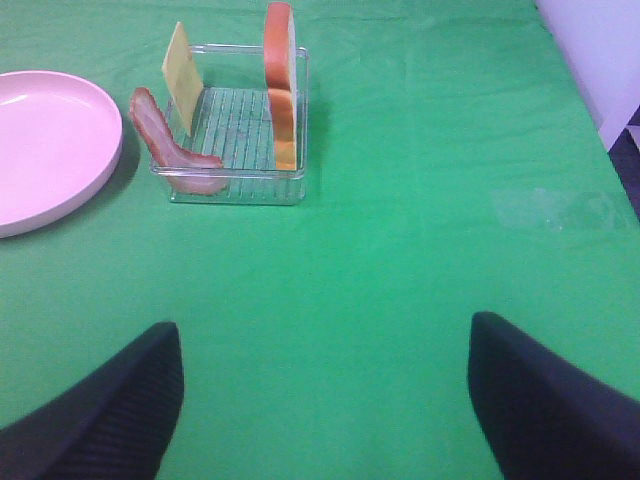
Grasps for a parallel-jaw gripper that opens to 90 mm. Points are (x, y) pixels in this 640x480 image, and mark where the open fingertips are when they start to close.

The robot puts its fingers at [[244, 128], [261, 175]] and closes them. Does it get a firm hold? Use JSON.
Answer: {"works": false, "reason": "misses"}

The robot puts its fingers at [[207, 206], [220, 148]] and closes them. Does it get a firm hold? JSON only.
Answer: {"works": true}

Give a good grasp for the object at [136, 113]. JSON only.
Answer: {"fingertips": [[200, 200], [204, 146]]}

